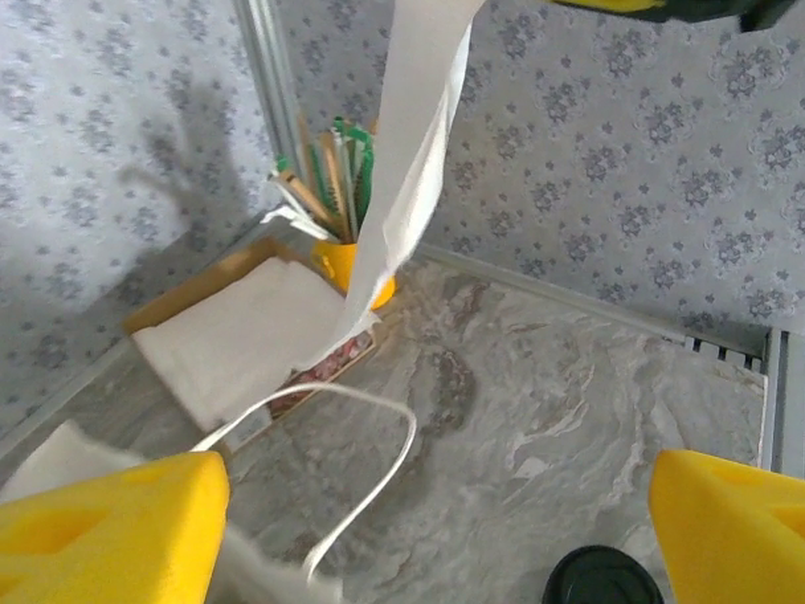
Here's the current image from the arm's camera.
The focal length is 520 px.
What move in the plane at right angles to the fingers makes the tool tip face the napkin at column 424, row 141 head-on, in mm? Roughly is fine. Use a full sentence. The lateral and vertical move bringing the gripper in line with the napkin is 4 millimeters left and 42 millimeters up.
What's the vertical misalignment between the gripper heading and the lid, seen in the wrist cam, in mm? Roughly is fine. Use a full sentence. Relative to where the jaws point in the wrist view, the lid is 303 millimeters down.
How far should the end effector advance along its axis to be level with the napkin, in mm? Roughly is fine. Use a full sentence. For the fingertips to be even with the napkin, the arm must advance 101 millimeters.
Give the depth of the lid relative to the camera. Answer in mm. Roughly is fine. Use a full sentence. From the lens, the lid is about 396 millimeters away.
distance left right from fingers to the lid, in mm? Roughly is fine. Use a full sentence. To be in line with the lid, the fingertips should slide 129 millimeters right.
